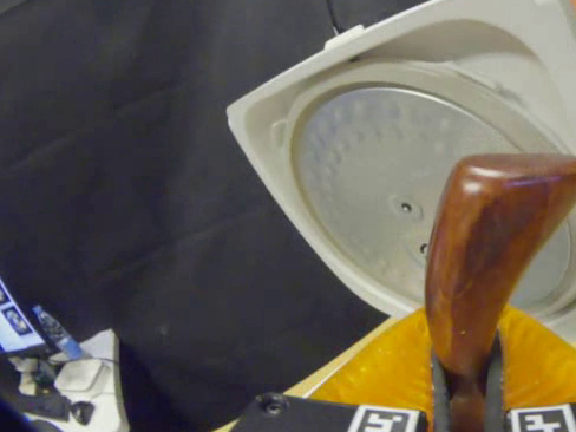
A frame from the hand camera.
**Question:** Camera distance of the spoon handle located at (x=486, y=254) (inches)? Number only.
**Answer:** 2.8

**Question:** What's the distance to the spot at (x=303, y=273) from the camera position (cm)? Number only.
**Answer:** 101.7

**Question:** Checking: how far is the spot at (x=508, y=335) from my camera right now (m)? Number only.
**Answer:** 0.101

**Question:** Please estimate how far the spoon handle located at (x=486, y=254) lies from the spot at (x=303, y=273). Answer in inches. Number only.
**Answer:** 37.8

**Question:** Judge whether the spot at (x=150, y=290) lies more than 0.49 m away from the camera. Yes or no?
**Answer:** Yes

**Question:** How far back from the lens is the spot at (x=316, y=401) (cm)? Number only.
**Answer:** 8.0

